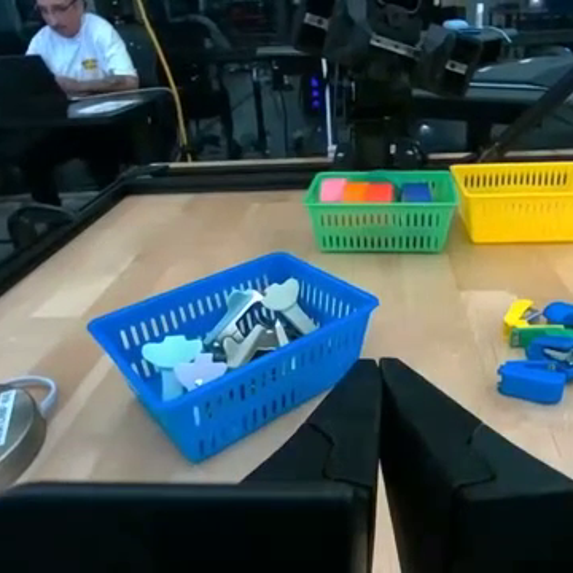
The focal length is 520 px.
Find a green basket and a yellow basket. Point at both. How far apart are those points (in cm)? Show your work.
Green basket: pixel (358, 228), depth ≈ 50.6 cm
Yellow basket: pixel (532, 201), depth ≈ 49.2 cm
Offset across the image ≈ 16.7 cm
Depth offset = 50.6 - 49.2 = 1.4 cm
Total distance = sqrt(offset across the image^2 + depth offset^2) = sqrt(16.7^2 + 1.4^2) = 16.8 cm
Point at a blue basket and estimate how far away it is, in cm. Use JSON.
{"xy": [242, 400], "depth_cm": 28.3}
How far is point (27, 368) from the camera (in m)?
0.378
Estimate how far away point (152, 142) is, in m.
2.163
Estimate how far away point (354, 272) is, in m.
0.488
